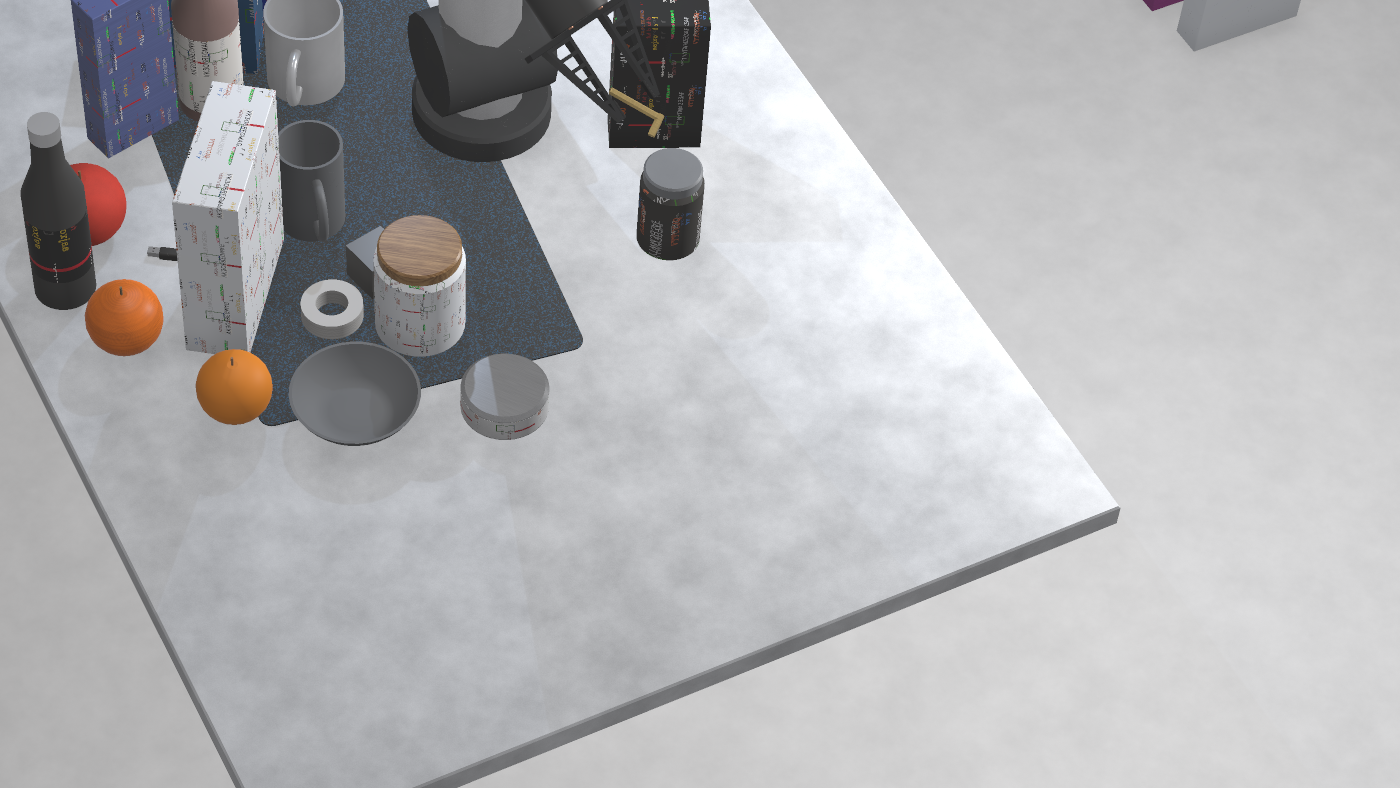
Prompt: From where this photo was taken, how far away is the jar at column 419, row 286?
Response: 3.11 metres

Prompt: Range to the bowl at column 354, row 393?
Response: 3.15 metres

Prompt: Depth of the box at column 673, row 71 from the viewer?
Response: 3.30 metres

